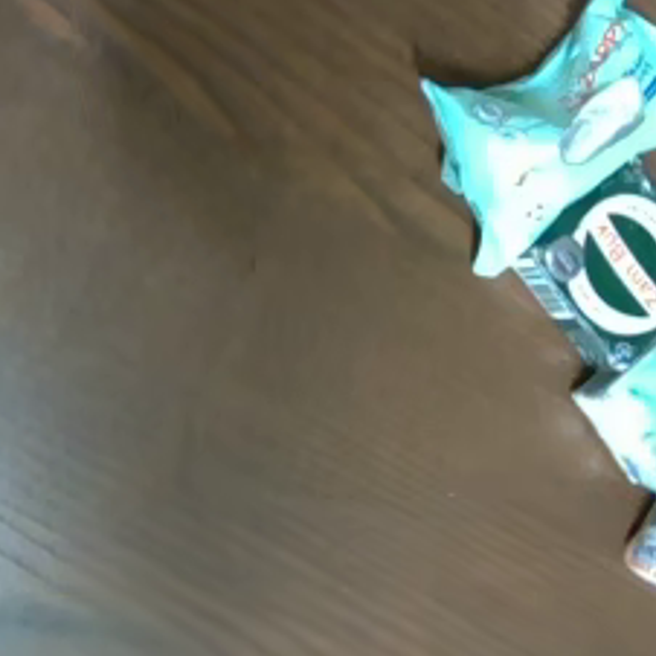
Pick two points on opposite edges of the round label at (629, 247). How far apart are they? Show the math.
Actual size ≈ 5.6 cm
Edge pixels: (629, 195), (629, 335)
Apparent size = 335 - 195 = 140 px
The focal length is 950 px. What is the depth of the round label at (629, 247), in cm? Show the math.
Distance from the camera = focal length · actual size / apparent size = 950 · 5.6 / 140 = 38.0 cm
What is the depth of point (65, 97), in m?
0.348
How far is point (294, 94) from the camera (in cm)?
36.8
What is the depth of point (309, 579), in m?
0.370
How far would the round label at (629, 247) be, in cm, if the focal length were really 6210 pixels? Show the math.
Distance from the camera = focal length · actual size / apparent size = 6210 · 5.6 / 140 = 248.4 cm
